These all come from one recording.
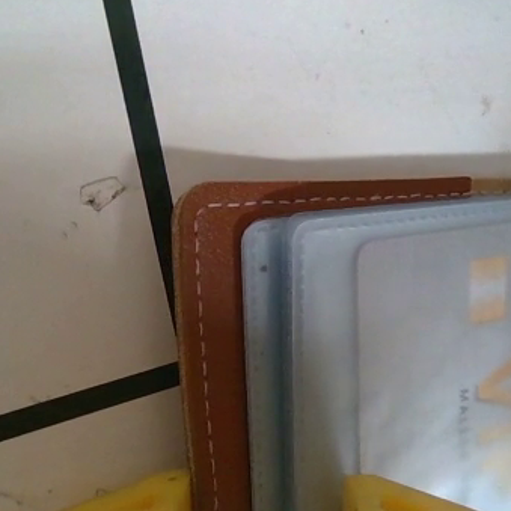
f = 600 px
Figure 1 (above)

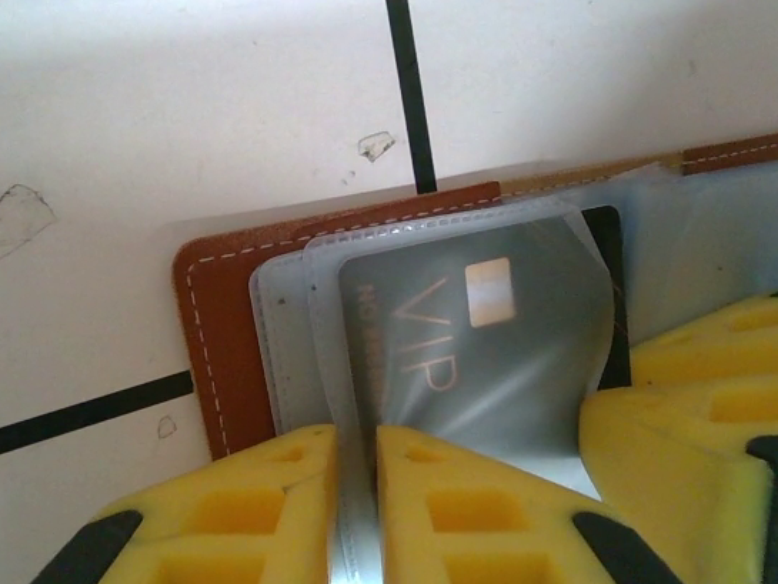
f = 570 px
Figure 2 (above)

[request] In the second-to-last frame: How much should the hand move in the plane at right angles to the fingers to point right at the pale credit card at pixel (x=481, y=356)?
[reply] 1.4 inches to the right / 0.6 inches up
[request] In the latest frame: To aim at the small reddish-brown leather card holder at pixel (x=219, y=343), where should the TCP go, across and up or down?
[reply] 0.8 inches to the left / 0.8 inches up
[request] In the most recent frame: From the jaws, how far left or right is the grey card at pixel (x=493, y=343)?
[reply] 0.9 inches to the right
